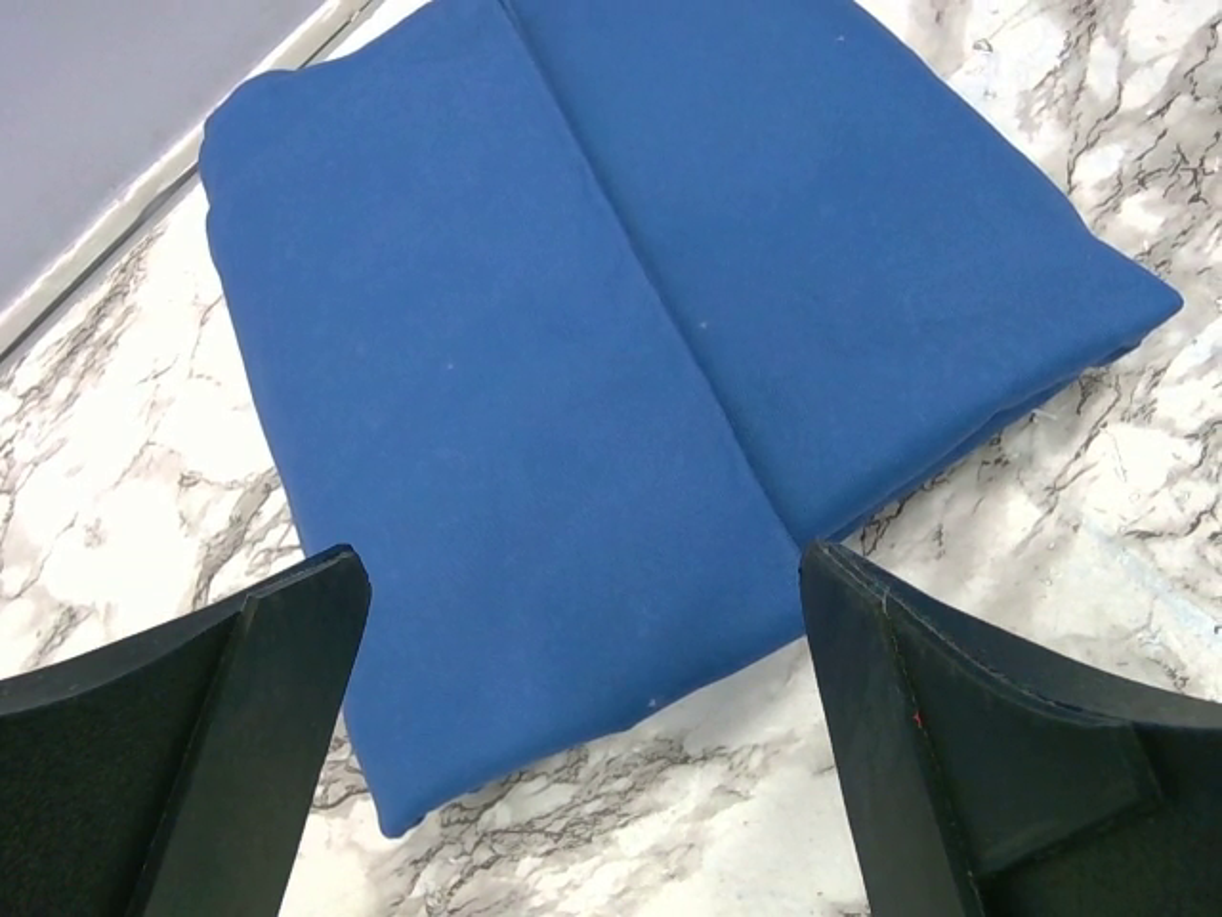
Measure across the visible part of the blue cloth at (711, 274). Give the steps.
True span ≈ 27.2 cm
Endpoints: (283, 477), (1000, 139)
Span in pixels = sqrt((1000 - 283)^2 + (477 - 139)^2) = 793 px
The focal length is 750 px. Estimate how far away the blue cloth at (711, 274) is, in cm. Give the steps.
Distance = focal length * true span / span in pixels = 750 * 27.2 / 793 = 25.7 cm
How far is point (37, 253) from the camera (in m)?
0.443
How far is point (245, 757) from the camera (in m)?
0.100
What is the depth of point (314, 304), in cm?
28.0
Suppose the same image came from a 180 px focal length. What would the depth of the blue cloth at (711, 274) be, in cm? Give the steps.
Distance = focal length * true span / span in pixels = 180 * 27.2 / 793 = 6.2 cm
